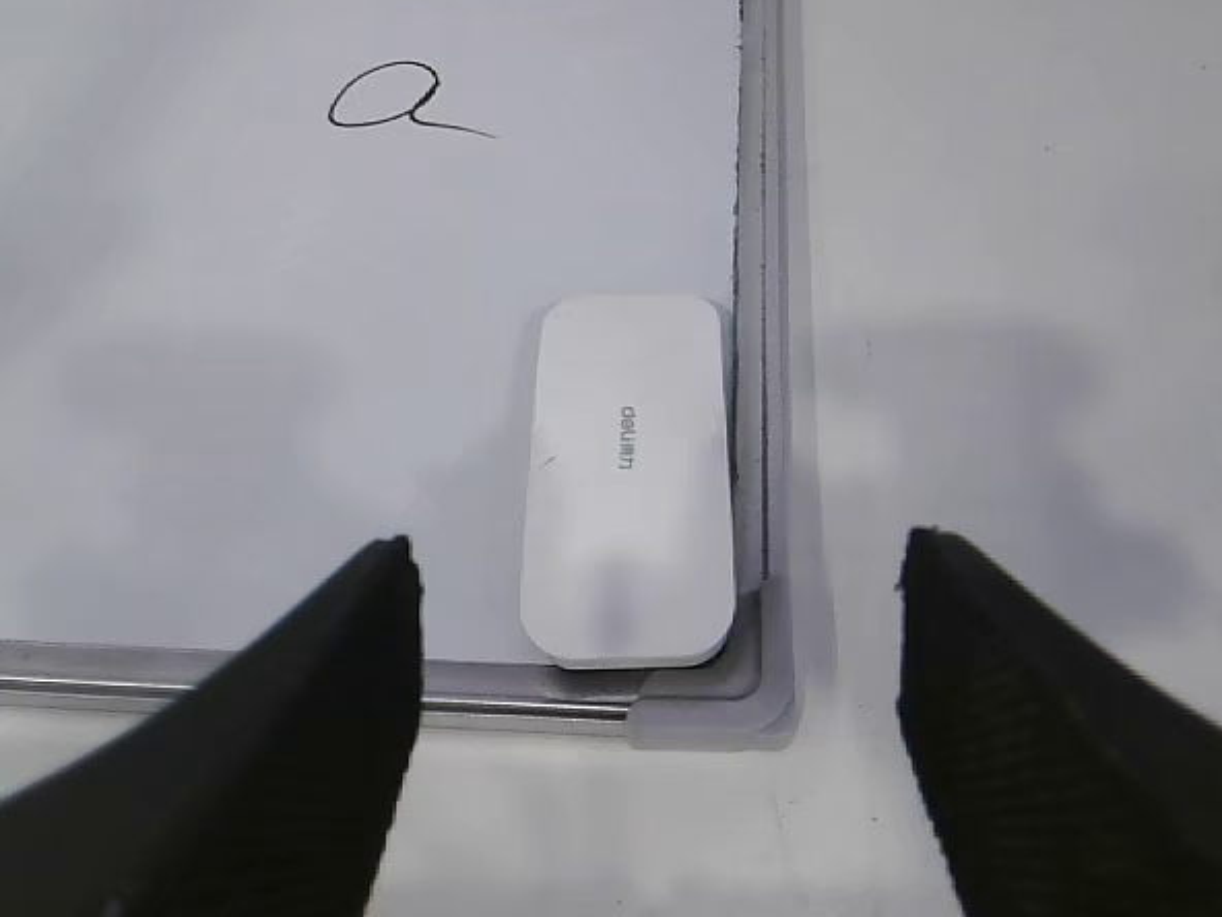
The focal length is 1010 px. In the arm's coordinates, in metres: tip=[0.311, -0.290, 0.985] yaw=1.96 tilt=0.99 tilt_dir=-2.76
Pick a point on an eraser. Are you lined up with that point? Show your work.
Eraser: at (626, 478)
Going straight down, the gripper lands at: (645, 851)
Offset right in the image ≈ -0.004 m
Offset up in the image ≈ 0.108 m
Image right, in the arm's axes = (cos(yaw), sin(yaw)) = (cos(1.96), sin(1.96)) = (-0.379, 0.925)
Image up, in the arm's axes = (-sin(yaw), cos(yaw)) = (-0.925, -0.379)
Move = offset right × image right + offset up × image up = -0.004 × (-0.379, 0.925) + 0.108 × (-0.925, -0.379) = (-0.098, -0.045) m
Goal = tip + move = (0.311, -0.290) + (-0.098, -0.045) = (0.213, -0.335) m
Length of the move = √((-0.098)² + (-0.045)²) = 0.108 m
Lined up (within 0.02 m)? 0.108 ≥ 0.02, so no
